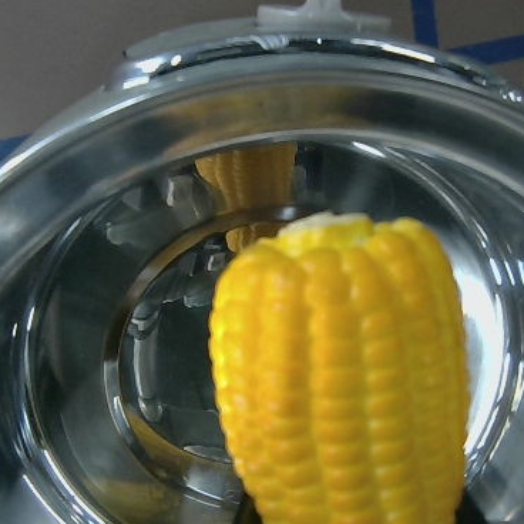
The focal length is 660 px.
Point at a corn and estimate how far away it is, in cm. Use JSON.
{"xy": [339, 360], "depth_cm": 11.1}
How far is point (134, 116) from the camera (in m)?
0.15
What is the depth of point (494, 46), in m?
0.28
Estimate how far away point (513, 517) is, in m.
0.25
